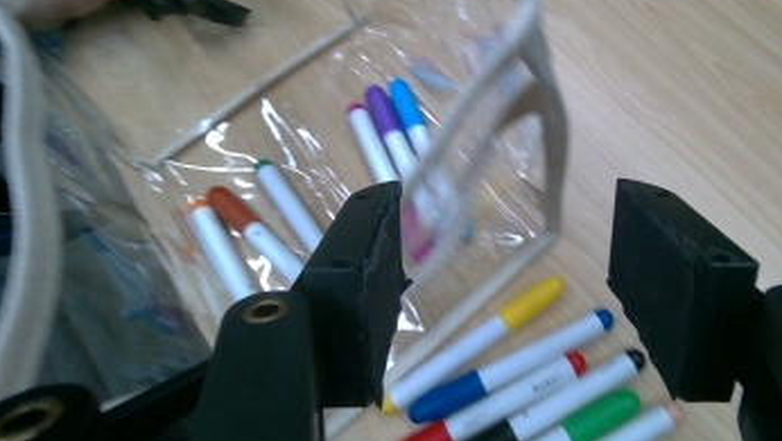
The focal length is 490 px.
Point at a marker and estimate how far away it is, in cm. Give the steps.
Position in the image: (459, 392)
Endpoints: (410, 417), (610, 317)
Size in pixels = √((610 − 410)² + (417 − 317)²) = 224 px
Real size ≈ 13.3 cm
Depth = focal length × real size ÷ size in pixels = 490 × 13.3 ÷ 224 = 29.1 cm
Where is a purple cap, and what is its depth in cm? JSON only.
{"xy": [378, 102], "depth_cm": 36.3}
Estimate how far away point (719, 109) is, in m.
0.364
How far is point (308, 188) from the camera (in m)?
0.357
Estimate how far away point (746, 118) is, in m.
0.360
